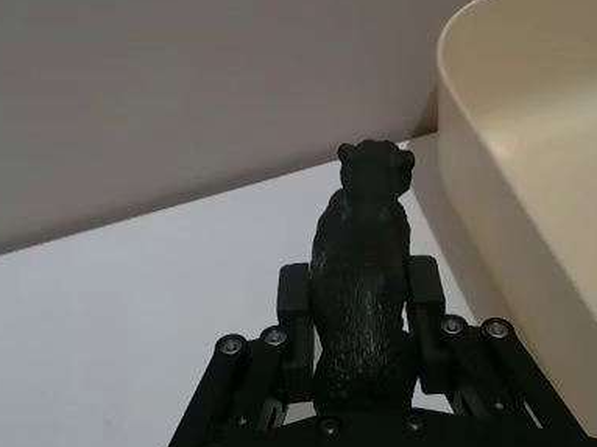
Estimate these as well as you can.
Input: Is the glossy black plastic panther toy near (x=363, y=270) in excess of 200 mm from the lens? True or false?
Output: False.
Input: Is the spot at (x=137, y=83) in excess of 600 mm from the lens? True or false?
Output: False.
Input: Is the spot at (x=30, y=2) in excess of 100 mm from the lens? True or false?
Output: True.
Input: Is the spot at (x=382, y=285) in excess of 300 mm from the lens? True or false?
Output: False.
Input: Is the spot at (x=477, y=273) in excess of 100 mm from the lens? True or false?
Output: True.
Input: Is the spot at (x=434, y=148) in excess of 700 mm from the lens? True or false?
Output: False.
